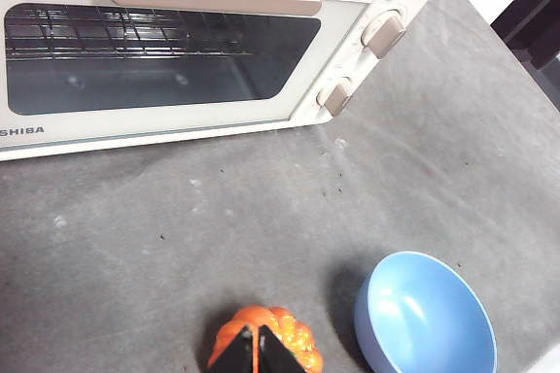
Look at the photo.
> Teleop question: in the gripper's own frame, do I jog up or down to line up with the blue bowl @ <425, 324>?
down
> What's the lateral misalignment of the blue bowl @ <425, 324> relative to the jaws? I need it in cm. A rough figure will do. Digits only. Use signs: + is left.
-17
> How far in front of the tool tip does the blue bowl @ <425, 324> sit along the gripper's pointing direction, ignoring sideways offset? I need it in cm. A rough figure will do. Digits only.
28
